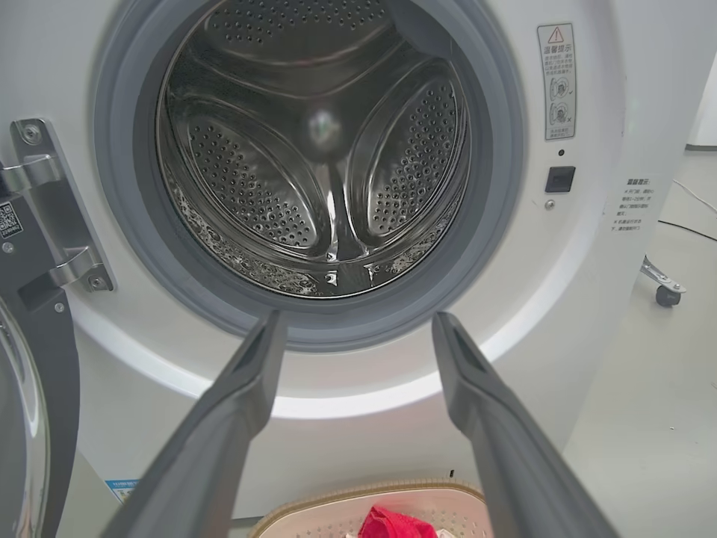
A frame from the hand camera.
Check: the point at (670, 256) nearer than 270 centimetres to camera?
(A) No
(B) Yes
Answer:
B
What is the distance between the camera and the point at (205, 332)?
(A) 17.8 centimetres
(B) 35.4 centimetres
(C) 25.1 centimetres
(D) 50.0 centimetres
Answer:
B
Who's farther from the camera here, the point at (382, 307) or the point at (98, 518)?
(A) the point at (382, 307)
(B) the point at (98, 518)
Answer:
B
